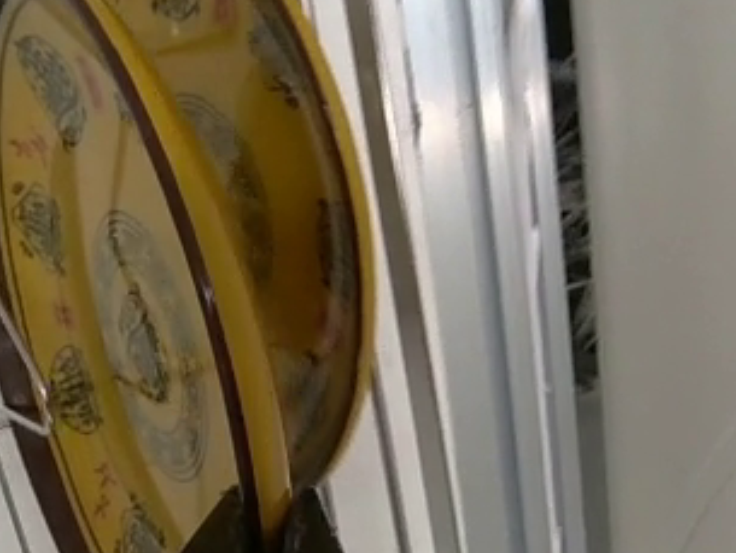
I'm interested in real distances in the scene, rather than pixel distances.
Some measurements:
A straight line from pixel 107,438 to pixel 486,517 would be 208 mm long.
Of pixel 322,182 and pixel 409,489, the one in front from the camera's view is pixel 322,182.
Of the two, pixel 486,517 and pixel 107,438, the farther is pixel 486,517.
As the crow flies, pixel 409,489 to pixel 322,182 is 210 mm.
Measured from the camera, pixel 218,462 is 170 mm away.
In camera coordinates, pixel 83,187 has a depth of 196 mm.
